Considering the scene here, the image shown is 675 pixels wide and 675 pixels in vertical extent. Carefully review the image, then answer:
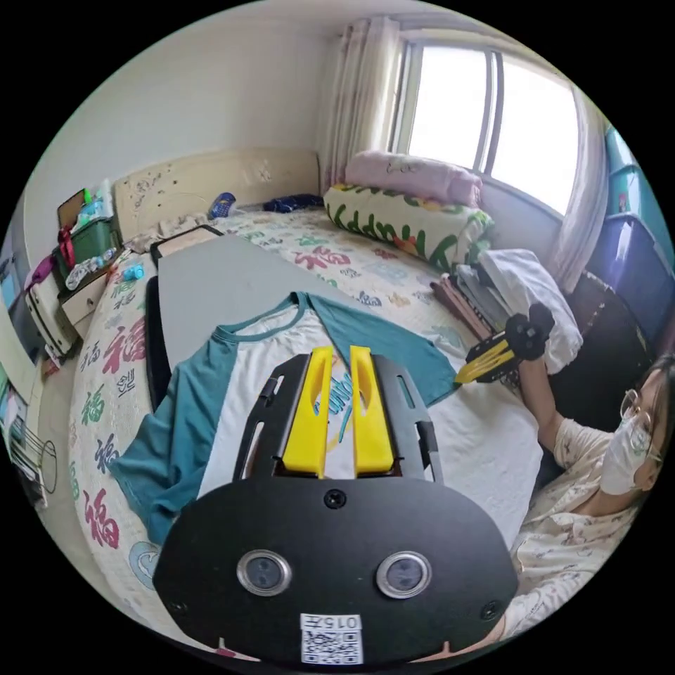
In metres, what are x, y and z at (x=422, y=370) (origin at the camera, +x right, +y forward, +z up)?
(0.298, 0.676, -0.092)

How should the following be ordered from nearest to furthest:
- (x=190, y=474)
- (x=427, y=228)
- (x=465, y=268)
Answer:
1. (x=190, y=474)
2. (x=465, y=268)
3. (x=427, y=228)

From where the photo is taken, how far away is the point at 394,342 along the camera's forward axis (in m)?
0.76

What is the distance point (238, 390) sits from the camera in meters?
0.55

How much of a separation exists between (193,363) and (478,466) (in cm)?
99.6

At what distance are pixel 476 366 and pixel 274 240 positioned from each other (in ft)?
5.59

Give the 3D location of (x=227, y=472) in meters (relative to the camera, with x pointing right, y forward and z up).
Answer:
(-0.280, 0.388, -0.317)

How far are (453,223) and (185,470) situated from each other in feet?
6.40

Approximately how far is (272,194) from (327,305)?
3.29 m

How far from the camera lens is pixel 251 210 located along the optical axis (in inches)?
101.32

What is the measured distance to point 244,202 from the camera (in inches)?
99.53

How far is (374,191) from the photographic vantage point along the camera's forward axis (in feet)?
5.34

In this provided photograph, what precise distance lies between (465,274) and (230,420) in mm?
1232

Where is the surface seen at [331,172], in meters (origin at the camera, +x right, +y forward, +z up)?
(-0.137, 2.630, 2.939)

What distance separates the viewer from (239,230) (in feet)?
5.80

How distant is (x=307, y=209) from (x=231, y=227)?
4.521 ft

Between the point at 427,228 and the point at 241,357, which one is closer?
the point at 241,357

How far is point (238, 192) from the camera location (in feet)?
7.80

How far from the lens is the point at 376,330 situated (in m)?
0.79

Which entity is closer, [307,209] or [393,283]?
[393,283]

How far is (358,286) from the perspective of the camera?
1.06m

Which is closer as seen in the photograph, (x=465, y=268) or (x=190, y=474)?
(x=190, y=474)

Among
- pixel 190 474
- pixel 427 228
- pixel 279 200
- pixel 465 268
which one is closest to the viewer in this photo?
pixel 190 474
